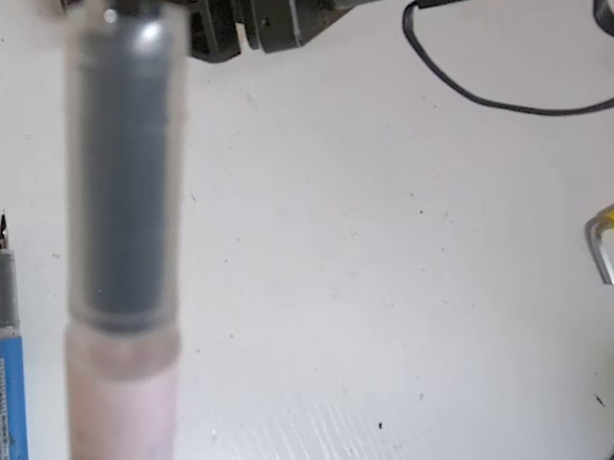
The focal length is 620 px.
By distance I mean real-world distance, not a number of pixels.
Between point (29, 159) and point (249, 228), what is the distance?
10.9 cm

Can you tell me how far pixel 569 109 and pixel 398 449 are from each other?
286 millimetres

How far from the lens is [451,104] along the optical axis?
1.382 ft

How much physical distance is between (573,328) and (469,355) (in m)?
0.098

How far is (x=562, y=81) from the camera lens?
51.2 cm

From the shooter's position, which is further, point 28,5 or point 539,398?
point 539,398

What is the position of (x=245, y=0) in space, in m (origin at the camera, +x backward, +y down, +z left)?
(-0.202, -0.071, 0.021)

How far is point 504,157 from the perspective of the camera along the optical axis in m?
0.442

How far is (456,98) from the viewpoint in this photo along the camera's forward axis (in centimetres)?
42.6

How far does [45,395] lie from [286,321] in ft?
0.392

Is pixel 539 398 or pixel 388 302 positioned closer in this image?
pixel 388 302

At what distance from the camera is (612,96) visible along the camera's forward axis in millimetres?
552

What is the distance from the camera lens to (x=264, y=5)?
0.198 meters

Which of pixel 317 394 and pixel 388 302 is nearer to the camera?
pixel 317 394

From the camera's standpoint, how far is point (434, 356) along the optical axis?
0.358 m

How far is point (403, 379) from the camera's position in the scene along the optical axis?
1.113ft

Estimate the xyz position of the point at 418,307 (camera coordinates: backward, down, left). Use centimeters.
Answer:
(-35.8, 3.7, -5.1)

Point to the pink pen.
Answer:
[119,404]
